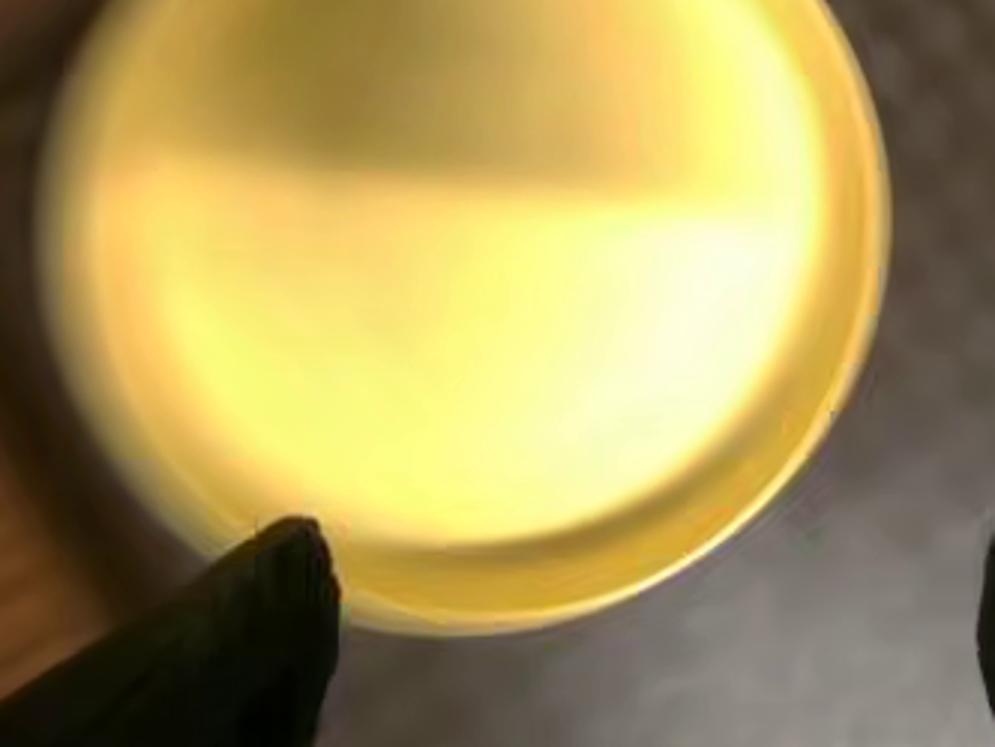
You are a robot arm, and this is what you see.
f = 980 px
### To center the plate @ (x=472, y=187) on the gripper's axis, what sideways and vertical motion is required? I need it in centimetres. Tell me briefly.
Move 4.2 centimetres left and 2.3 centimetres down.

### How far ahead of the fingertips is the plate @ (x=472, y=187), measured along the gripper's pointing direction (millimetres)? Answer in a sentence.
The plate @ (x=472, y=187) lies ahead of the gripper tips, along the gripper axis, by 148 millimetres.

